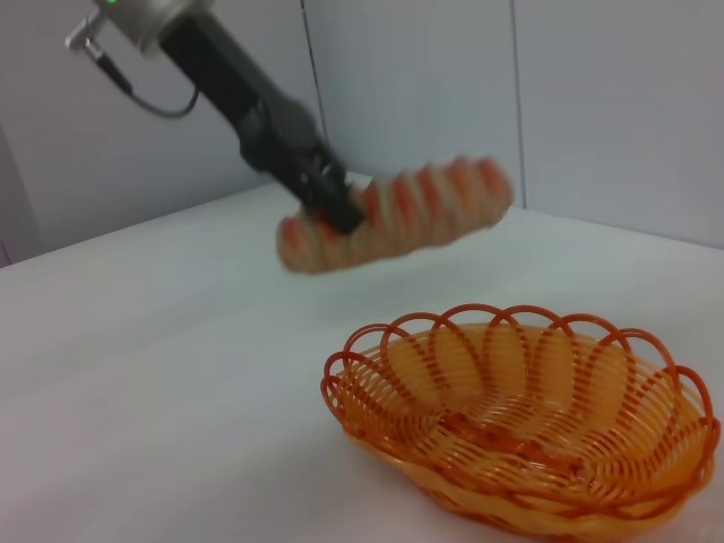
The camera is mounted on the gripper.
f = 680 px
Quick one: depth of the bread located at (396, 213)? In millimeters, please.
422 mm
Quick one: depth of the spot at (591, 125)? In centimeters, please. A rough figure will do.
59 cm
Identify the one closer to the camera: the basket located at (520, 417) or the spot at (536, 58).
the basket located at (520, 417)
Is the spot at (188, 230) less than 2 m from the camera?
yep
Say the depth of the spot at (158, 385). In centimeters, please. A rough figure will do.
48 cm
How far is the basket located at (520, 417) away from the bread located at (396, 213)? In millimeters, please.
143 mm
